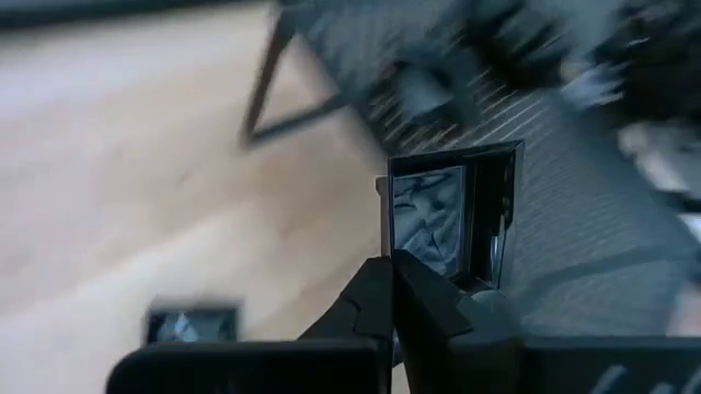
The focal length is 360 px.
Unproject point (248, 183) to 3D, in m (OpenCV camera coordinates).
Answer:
(-0.094, -0.016, 0.318)

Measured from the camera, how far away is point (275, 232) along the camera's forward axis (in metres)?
0.31

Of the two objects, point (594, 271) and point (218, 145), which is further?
point (218, 145)

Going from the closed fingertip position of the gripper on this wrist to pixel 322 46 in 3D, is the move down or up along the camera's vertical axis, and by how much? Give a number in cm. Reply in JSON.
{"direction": "up", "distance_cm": 10.5}

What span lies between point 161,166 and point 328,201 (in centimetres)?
14.7

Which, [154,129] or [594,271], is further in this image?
[154,129]

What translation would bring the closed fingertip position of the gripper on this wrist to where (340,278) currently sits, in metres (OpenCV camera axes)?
(-0.022, 0.051, 0.210)

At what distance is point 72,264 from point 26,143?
0.324 feet

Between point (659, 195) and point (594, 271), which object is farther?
point (659, 195)

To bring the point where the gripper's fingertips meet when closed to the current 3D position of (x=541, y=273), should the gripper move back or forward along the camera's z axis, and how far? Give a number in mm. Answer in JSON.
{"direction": "forward", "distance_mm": 97}

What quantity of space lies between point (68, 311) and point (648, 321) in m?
0.39

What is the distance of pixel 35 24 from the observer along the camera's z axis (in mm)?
292

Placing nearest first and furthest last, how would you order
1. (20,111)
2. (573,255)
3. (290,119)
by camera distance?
(573,255) < (20,111) < (290,119)

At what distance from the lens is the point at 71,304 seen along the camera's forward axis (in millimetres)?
234

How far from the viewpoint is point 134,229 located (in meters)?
0.27

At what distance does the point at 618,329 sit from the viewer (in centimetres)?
21.7

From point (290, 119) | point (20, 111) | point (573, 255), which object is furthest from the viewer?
point (290, 119)

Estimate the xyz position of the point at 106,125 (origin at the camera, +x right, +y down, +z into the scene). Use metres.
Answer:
(-0.201, -0.062, 0.286)

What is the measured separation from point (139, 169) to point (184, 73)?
0.11m

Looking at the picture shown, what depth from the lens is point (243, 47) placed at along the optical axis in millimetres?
371

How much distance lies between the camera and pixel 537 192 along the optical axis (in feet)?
0.75

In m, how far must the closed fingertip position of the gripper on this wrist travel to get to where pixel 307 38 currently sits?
0.15

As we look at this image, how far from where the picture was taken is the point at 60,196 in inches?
10.03

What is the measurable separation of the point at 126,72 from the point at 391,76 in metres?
0.25

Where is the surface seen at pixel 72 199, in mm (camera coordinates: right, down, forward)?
(-206, -1, 258)

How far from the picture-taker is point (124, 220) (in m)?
0.27

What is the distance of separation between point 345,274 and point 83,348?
196 mm
